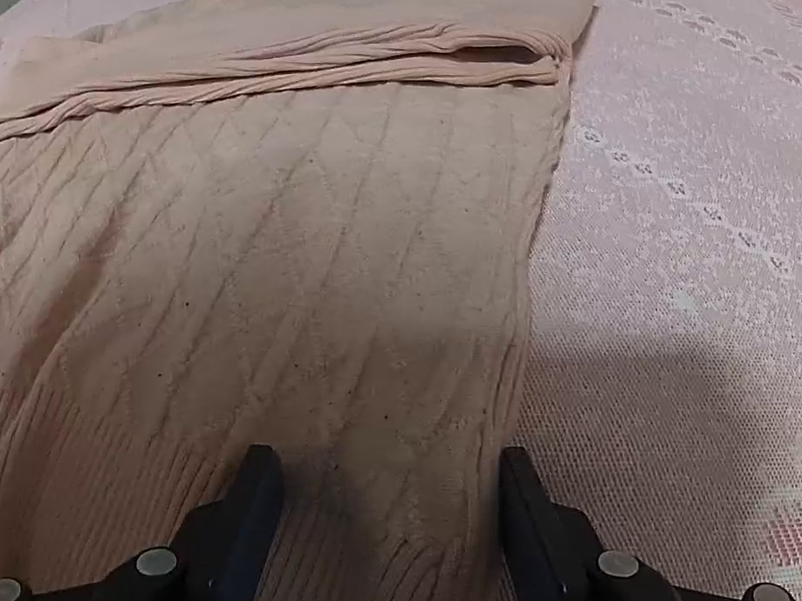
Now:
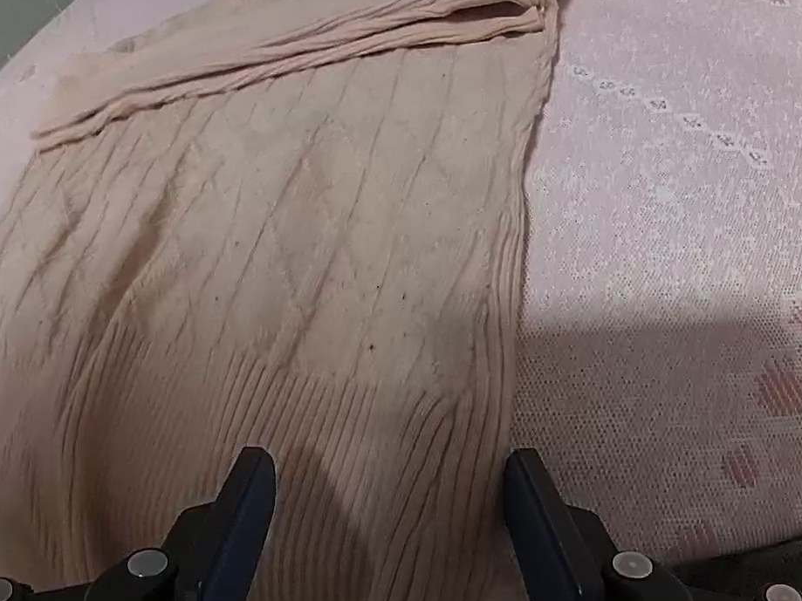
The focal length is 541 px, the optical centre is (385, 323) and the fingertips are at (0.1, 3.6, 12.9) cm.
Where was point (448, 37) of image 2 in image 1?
[450, 76]
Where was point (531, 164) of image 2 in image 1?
[537, 245]
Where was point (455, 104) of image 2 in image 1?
[455, 159]
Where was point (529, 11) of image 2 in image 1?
[543, 60]
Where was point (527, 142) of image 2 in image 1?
[536, 219]
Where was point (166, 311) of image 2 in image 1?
[100, 375]
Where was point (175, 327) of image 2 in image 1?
[110, 397]
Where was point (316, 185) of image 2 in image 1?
[286, 239]
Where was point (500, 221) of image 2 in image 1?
[504, 324]
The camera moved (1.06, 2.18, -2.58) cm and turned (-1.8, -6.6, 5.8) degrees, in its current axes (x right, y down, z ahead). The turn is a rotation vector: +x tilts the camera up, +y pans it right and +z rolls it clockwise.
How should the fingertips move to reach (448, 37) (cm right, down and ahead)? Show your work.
Match in image 1: (450, 76)
Lens distortion: too large to triangulate
Depth ≈ 23.3 cm
Right of the camera ≈ 3.1 cm
Down from the camera ≈ -13.8 cm
Offset = (right, down, depth) - fingertips = (3.1, -13.8, 23.3) - (0.1, 3.6, 12.9) = (3.0, -17.4, 10.4) cm
Between the fingers? no
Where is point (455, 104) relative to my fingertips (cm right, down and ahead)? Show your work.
Match in image 1: (455, 159)
Lens distortion: too large to triangulate
Depth ≈ 20.3 cm
Right of the camera ≈ 2.8 cm
Down from the camera ≈ -8.8 cm
Offset = (right, down, depth) - fingertips = (2.8, -8.8, 20.3) - (0.1, 3.6, 12.9) = (2.7, -12.4, 7.4) cm
Between the fingers? no
